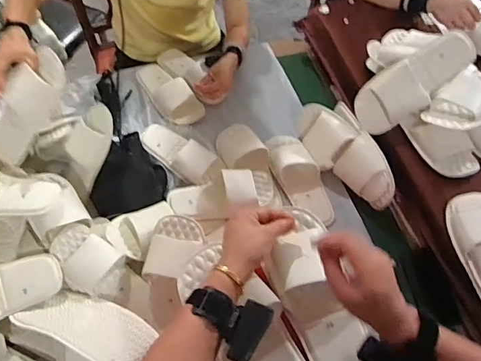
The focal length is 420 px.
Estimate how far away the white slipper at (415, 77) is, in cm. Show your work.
Opposite edges: (356, 118), (474, 47)
Real size across the line of sight ≈ 29.8 cm
Size in the image = √((474 − 356)² + (118 − 47)²) = 138 px
Depth = focal length × real size ÷ size in the image = 420 × 29.8 ÷ 138 = 90.7 cm
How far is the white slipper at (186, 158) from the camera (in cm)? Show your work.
Opposite edges: (145, 129), (218, 177)
Real size across the line of sight ≈ 20.4 cm
Size in the image = √((218 − 145)² + (177 − 129)²) = 87 px
Depth = focal length × real size ÷ size in the image = 420 × 20.4 ÷ 87 = 98.5 cm
